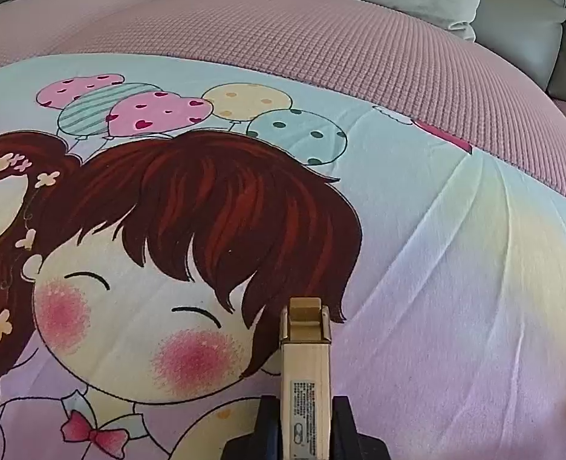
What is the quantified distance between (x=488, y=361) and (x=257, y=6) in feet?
1.65

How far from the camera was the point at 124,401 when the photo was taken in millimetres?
106

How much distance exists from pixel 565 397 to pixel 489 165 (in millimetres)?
175

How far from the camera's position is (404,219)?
0.18 metres

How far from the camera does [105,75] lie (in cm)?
24.9

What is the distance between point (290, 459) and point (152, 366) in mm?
57

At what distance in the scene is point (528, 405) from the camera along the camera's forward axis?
12.0 centimetres

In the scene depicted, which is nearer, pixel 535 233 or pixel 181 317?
pixel 181 317

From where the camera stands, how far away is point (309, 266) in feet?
0.49

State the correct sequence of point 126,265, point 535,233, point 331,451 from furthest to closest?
1. point 535,233
2. point 126,265
3. point 331,451

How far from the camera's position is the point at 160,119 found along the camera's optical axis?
0.670 feet

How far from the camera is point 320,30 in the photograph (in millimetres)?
400

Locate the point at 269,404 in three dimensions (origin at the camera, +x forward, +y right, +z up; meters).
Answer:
(0.105, -0.004, -0.053)

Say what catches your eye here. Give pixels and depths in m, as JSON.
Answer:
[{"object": "cartoon bedsheet", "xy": [483, 291], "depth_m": 0.156}, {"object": "slim gold box", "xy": [305, 424], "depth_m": 0.095}]

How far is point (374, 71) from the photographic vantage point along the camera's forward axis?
0.34 meters

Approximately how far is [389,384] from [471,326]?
0.166ft

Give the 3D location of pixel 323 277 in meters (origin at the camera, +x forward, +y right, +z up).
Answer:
(0.146, 0.016, -0.019)

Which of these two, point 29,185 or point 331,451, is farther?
point 29,185
